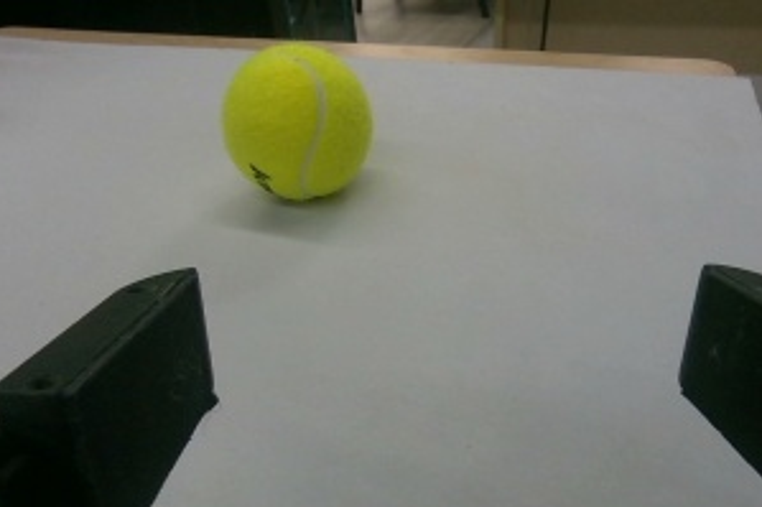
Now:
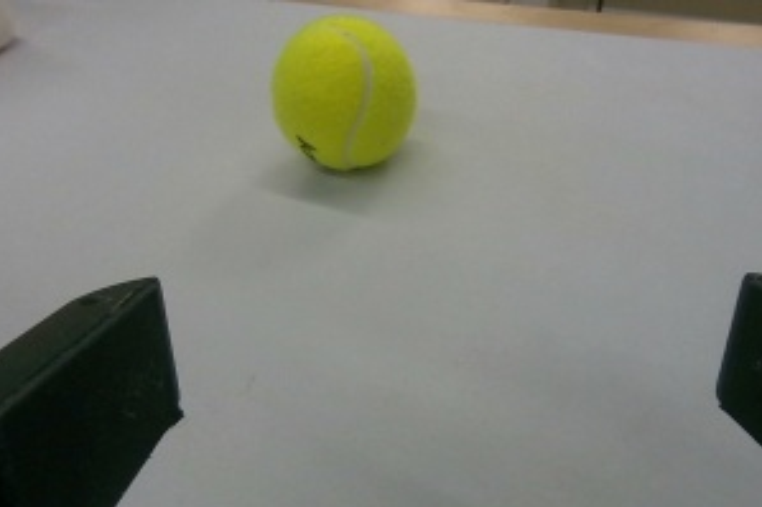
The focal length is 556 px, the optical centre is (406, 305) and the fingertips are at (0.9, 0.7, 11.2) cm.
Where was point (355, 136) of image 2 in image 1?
[311, 161]
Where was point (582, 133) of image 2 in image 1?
[540, 155]
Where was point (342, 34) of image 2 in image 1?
[293, 59]
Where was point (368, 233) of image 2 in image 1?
[330, 259]
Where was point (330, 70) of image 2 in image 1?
[282, 94]
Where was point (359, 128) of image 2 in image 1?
[314, 153]
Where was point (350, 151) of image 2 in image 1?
[307, 178]
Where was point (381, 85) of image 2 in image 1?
[335, 108]
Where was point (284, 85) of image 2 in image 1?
[234, 113]
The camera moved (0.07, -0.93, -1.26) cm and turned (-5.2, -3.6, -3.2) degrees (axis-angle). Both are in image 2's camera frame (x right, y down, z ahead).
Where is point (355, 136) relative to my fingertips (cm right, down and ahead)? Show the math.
Match in image 1: (311, 161)
Lens distortion: small
With the camera's turn undone = (311, 161) rotated by (5.2, 3.6, 3.2) degrees = (354, 103)
Disparity in y = 103 - 136 = -33 px
Pixels from centre = 103 - 305 = -202 px
Depth = (focal length * move down - pixels from centre * move ahead) / disparity = (556 * (-0.93) - (-202) * (-1.26)) / (-33) = (-517.08 - 254.52) / (-33) = -771.6 / (-33) = 23.4 cm
Right of the camera = (x - centre x) * depth / focal length = (355 - 406) * 23.4 / 556 = -2.1 cm
Down from the camera = (y - centre y) * depth / focal length = (136 - 305) * 23.4 / 556 = -7.1 cm
Offset = (right, down, depth) - fingertips = (-2.1, -7.1, 23.4) - (0.9, 0.7, 11.2) = (-3.0, -7.8, 12.2) cm
Would the fingertips close on that exact spot? no
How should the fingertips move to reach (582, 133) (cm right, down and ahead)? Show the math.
Match in image 1: (540, 155)
Lens distortion: small
With the camera's turn undone = (540, 155) rotated by (5.2, 3.6, 3.2) degrees = (592, 105)
Disparity in y = 105 - 133 = -28 px
Pixels from centre = 105 - 305 = -200 px
Depth = (focal length * move down - pixels from centre * move ahead) / disparity = (556 * (-0.93) - (-200) * (-1.26)) / (-28) = (-517.08 - 252) / (-28) = -769.08 / (-28) = 27.5 cm
Right of the camera = (x - centre x) * depth / focal length = (582 - 406) * 27.5 / 556 = 8.7 cm
Down from the camera = (y - centre y) * depth / focal length = (133 - 305) * 27.5 / 556 = -8.5 cm
Offset = (right, down, depth) - fingertips = (8.7, -8.5, 27.5) - (0.9, 0.7, 11.2) = (7.8, -9.2, 16.3) cm
Would the fingertips close on that exact spot? no
